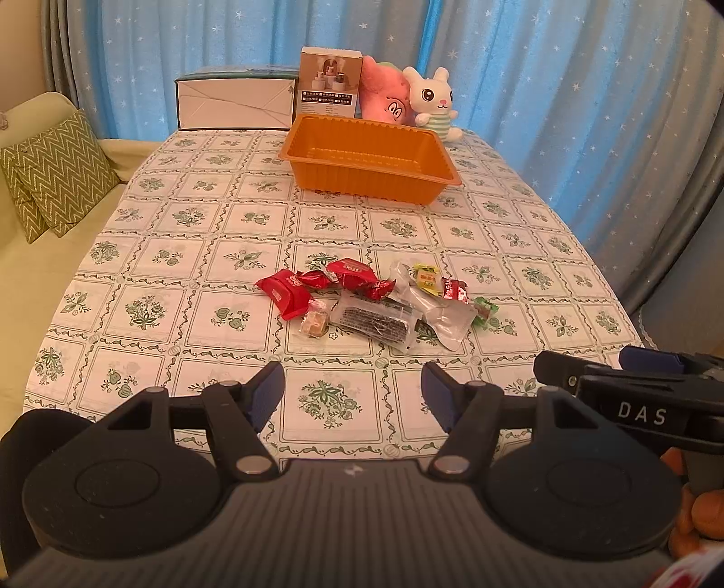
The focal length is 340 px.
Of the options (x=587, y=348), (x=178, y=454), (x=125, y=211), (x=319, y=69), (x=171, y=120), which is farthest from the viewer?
(x=171, y=120)

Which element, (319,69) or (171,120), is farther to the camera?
(171,120)

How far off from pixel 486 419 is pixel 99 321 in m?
0.383

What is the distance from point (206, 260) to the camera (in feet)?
1.262

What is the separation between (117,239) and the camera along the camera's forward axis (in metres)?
0.384

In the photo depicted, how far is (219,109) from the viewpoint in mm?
632

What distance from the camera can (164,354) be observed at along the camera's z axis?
11.37 inches

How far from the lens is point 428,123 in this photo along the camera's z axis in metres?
0.692

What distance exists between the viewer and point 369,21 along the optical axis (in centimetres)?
74.3

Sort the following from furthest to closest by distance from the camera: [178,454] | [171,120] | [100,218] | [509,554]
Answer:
[171,120] > [100,218] > [178,454] > [509,554]

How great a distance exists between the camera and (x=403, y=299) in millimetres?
362

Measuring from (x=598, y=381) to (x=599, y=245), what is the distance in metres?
1.339

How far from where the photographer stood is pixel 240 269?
15.03 inches

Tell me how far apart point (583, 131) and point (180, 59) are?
135.9cm

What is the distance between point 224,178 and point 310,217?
0.181 m

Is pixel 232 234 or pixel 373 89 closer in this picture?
pixel 232 234

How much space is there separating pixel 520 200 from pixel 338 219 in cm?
38.7

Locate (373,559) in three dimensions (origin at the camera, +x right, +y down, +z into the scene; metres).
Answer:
(0.003, 0.041, 0.038)

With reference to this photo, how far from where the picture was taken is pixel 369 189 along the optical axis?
1.644 ft

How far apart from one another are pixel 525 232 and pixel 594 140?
710 mm

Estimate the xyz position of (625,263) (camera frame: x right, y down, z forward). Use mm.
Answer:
(1092, -89, 1026)

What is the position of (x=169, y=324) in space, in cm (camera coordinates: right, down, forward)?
(-19.1, 4.0, 31.3)

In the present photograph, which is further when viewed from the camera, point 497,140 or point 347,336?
point 497,140
